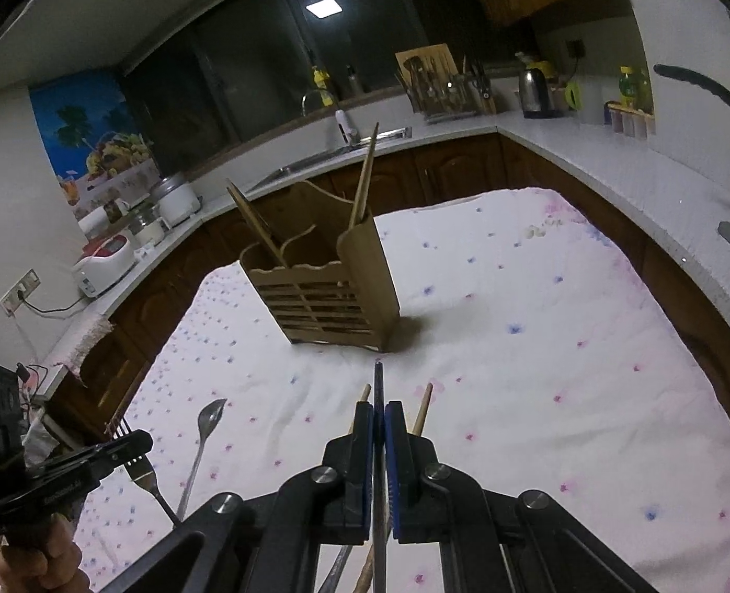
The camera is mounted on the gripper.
Query: How distant is pixel (152, 422) from pixel (444, 67)? In cm, please. Number only.
Result: 165.2
Query: How distant is pixel (583, 252) from pixel (631, 231)? In cm, please. Number only.
Result: 12.4
Query: How distant is pixel (202, 207) from pixel (278, 197)? In cm, please. Number only.
Result: 76.7
Query: What distance separates pixel (444, 67) from the camera? In cm, please. Number only.
Result: 119.1
